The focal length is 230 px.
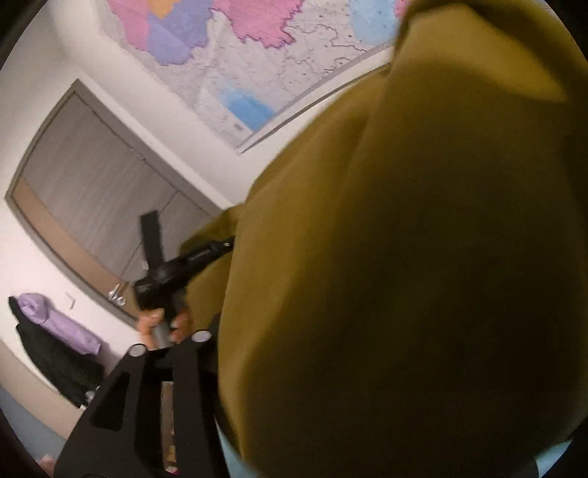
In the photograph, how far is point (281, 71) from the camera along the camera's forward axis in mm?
226

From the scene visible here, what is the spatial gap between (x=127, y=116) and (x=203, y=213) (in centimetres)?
74.0

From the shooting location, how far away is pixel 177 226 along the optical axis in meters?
1.113

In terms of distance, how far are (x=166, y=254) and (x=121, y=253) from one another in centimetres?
28.5

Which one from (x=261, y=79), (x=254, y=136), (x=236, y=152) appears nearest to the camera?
(x=261, y=79)

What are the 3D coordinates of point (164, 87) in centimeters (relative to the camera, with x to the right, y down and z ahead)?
(-32.5, -38.3, 40.0)

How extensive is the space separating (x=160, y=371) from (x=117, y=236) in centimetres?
129.2

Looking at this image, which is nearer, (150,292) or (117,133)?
(150,292)

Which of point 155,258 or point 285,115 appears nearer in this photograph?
point 155,258

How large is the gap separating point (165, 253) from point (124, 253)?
26.1 cm

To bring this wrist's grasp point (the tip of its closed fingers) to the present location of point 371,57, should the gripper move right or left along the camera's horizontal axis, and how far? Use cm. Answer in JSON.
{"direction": "right", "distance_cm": 6.9}

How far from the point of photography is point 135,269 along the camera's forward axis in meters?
1.035

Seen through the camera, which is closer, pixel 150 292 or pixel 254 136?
pixel 150 292

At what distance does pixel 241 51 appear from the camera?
8.53 inches

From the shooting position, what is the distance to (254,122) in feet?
1.229

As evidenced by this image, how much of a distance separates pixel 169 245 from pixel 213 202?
13.49 inches

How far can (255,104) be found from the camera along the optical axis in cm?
32.0

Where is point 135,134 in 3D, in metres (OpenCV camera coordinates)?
(-0.876, -0.578, 0.912)

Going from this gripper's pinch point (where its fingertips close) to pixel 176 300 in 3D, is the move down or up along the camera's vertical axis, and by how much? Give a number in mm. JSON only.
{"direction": "down", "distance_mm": 41}

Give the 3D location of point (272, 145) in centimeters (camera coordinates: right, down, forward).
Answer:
(-4.5, -18.7, 42.1)

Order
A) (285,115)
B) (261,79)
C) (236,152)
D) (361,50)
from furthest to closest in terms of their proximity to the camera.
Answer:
(236,152) > (285,115) > (261,79) > (361,50)

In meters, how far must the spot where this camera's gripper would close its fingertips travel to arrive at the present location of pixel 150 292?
0.196

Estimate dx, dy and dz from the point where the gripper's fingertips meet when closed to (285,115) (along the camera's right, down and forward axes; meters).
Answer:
(-0.015, -0.227, 0.181)

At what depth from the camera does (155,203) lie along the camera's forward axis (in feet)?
3.419

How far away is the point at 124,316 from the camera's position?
1.053m

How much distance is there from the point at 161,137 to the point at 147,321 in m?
0.974

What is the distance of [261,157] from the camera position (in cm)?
50.0
